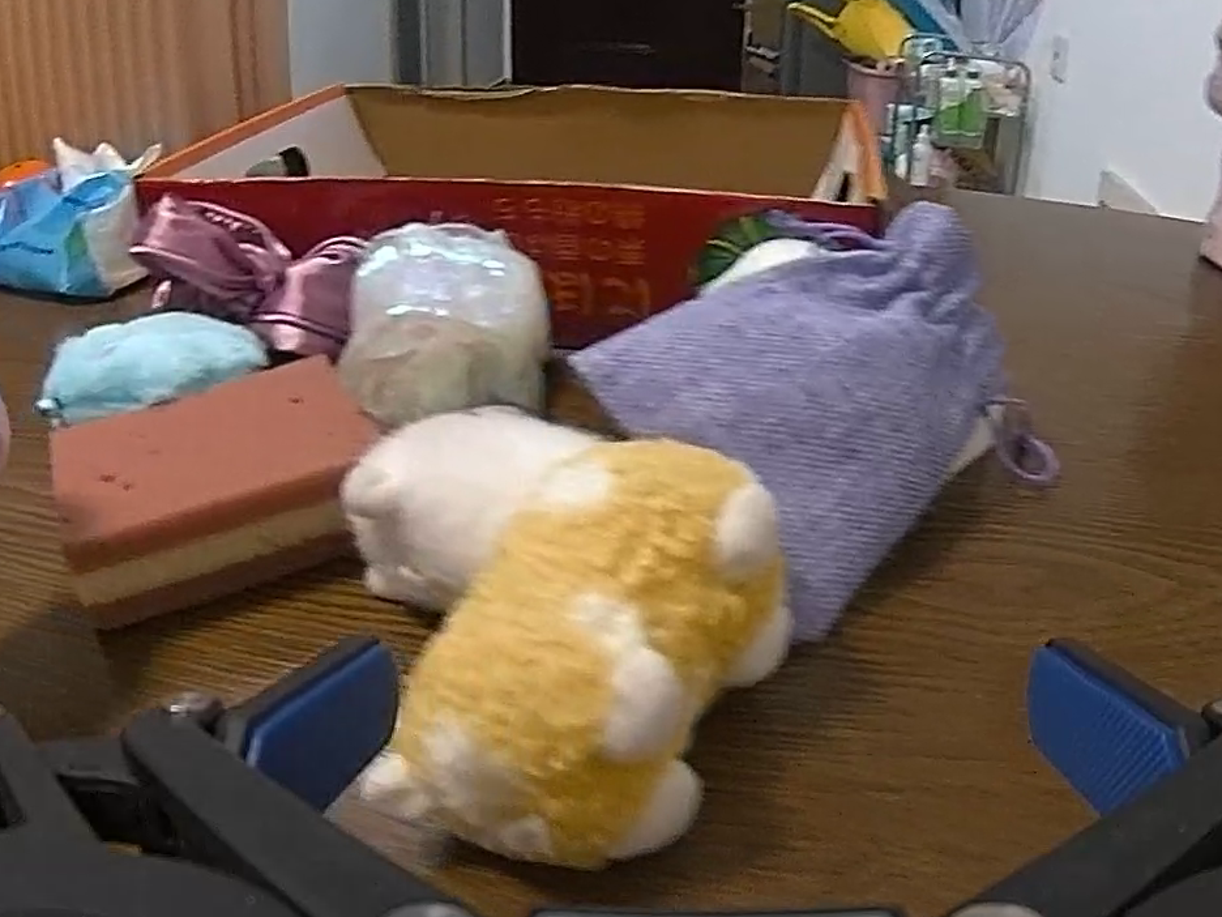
Which of the blue plush seen at [166, 354] or the cream-and-yellow plush seen at [631, 596] could the wrist camera touch with a shorter straight move?
Answer:
The cream-and-yellow plush.
If the photo is cropped starting at the upper edge, would the cream-and-yellow plush seen at [631, 596] be removed before the blue plush seen at [166, 354]?
Answer:
No.
Cutting a taut straight cable from the camera to each object, which object, the blue plush seen at [166, 354] or the cream-and-yellow plush seen at [631, 596], gets the shorter cable?
Answer:
The cream-and-yellow plush.
Keeping the cream-and-yellow plush seen at [631, 596] visible while masking the blue plush seen at [166, 354], from which side of the image should a card slide in: left or right?
Answer:
Left.
To guide a person at the camera from the blue plush seen at [166, 354] to the cream-and-yellow plush seen at [631, 596], do I say go right or left?
Answer:
Right.
